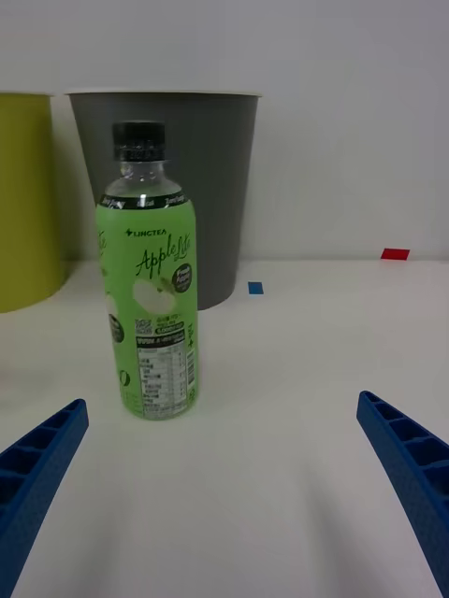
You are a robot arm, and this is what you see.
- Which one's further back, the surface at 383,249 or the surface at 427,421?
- the surface at 383,249
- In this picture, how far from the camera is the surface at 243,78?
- 0.467 m
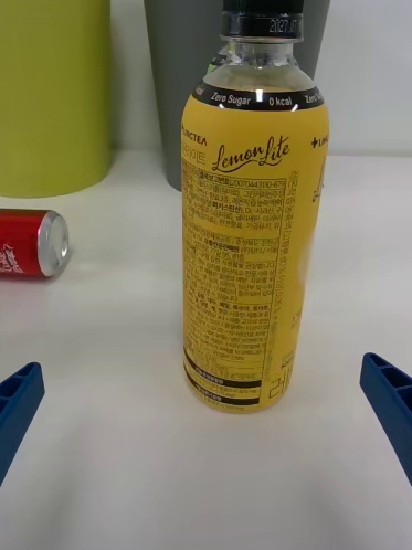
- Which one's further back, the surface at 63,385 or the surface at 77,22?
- the surface at 77,22
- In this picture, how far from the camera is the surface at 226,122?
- 0.157 m
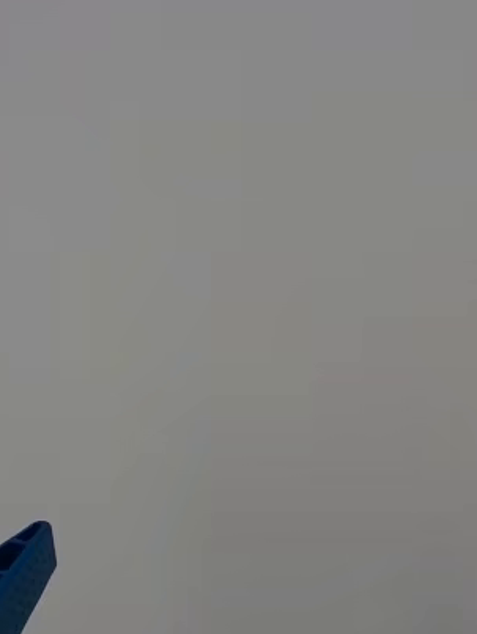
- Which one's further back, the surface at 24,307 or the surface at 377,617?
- the surface at 24,307
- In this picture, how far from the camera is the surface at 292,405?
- 0.228 m
